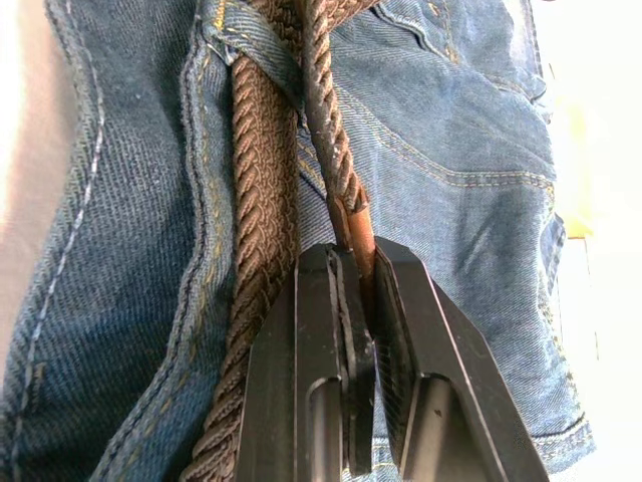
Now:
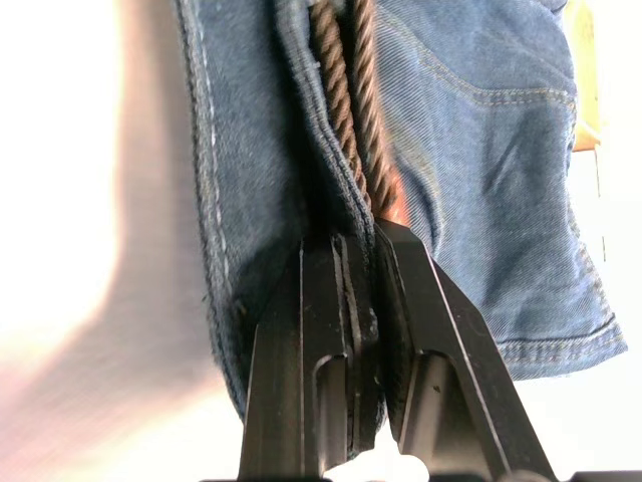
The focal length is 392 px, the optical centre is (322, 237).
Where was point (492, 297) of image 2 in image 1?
hidden
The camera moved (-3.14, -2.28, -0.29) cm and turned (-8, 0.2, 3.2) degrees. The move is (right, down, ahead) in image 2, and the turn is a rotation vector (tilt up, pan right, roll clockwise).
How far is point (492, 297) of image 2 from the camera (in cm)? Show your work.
Match in image 1: hidden, so can't triangulate
Depth by eye ≈ 15.3 cm
